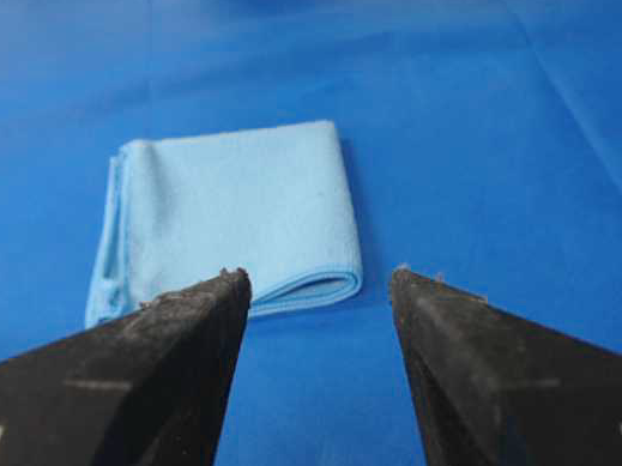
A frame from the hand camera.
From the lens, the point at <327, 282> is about 413 millimetres away.
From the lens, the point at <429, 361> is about 119 millimetres away.
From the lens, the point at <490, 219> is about 452 millimetres away.
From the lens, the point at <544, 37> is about 590 millimetres away.
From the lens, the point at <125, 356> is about 100 millimetres away.
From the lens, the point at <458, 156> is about 500 millimetres away.
